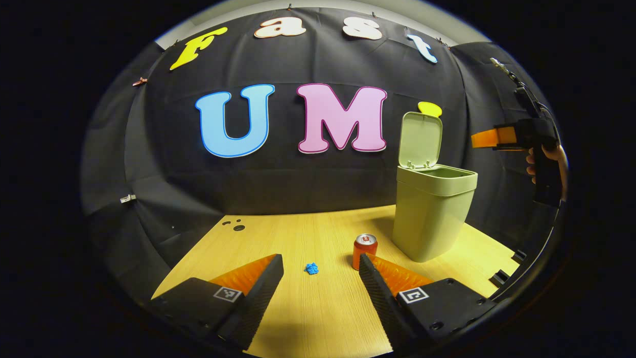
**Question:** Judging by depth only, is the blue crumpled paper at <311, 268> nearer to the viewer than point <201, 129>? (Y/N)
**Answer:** Y

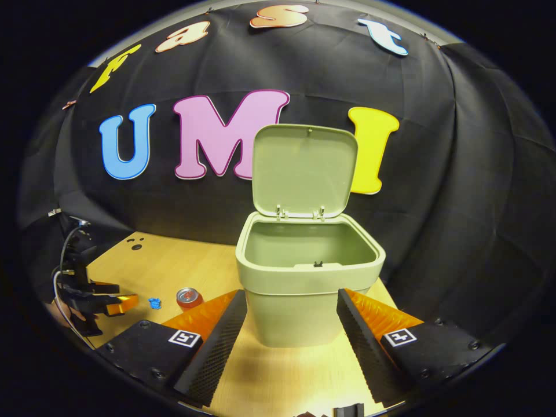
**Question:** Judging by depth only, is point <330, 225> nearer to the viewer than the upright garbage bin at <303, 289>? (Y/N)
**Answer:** N

